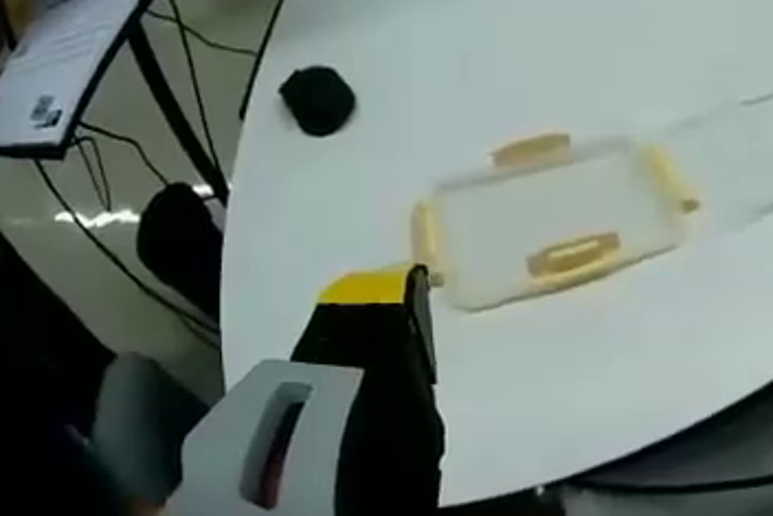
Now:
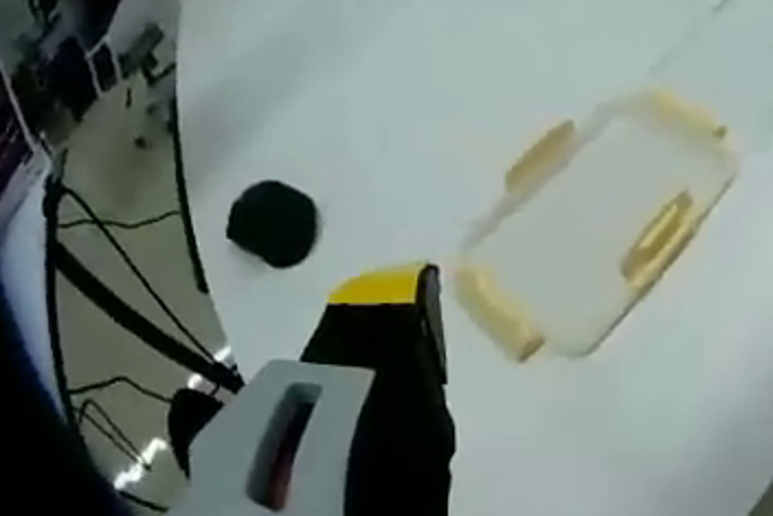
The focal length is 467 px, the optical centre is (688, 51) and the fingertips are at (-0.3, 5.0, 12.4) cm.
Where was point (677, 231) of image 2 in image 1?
[594, 262]
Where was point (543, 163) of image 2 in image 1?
[531, 160]
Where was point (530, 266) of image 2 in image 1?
[469, 227]
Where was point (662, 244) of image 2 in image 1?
[574, 265]
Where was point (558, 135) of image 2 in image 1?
[549, 141]
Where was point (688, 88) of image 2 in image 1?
[683, 158]
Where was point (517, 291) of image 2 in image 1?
[449, 238]
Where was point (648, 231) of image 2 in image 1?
[563, 247]
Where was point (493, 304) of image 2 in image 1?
[428, 237]
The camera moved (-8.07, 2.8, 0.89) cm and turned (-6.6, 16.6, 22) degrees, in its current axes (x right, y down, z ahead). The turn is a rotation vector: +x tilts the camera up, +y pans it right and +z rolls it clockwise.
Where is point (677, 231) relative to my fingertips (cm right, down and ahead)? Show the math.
In image 1: (594, 262)
Lens distortion: large, but it mostly cancels out here
Without the rotation = (594, 262) rotated by (6.6, -16.6, -22) degrees = (535, 261)
Disparity in x = 535 - 677 = -142 px
Pixels from centre = 535 - 688 = -153 px
Depth = (focal length · move right - pixels from centre · move ahead) / disparity = (467 · (-8.07) - (-153) · 0.89) / (-142) = (-3768.69 - (-136.17)) / (-142) = -3632.52 / (-142) = 25.6 cm
Right of the camera ≈ -0.6 cm
Down from the camera ≈ 10.4 cm
Offset = (right, down, depth) - fingertips = (-0.6, 10.4, 25.6) - (-0.3, 5.0, 12.4) = (-0.3, 5.4, 13.2) cm
Between the fingers? no
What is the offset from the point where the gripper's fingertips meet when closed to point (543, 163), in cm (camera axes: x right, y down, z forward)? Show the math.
In image 1: (531, 160)
Lens distortion: small
Without the rotation = (531, 160) rotated by (6.6, -16.6, -22) degrees = (422, 200)
Disparity in x = 422 - 543 = -121 px
Pixels from centre = 422 - 688 = -266 px
Depth = (focal length · move right - pixels from centre · move ahead) / disparity = (467 · (-8.07) - (-266) · 0.89) / (-121) = (-3768.69 - (-236.74)) / (-121) = -3531.95 / (-121) = 29.2 cm
Right of the camera ≈ -9.6 cm
Down from the camera ≈ 7.4 cm
Offset = (right, down, depth) - fingertips = (-9.6, 7.4, 29.2) - (-0.3, 5.0, 12.4) = (-9.3, 2.4, 16.8) cm
Between the fingers? no
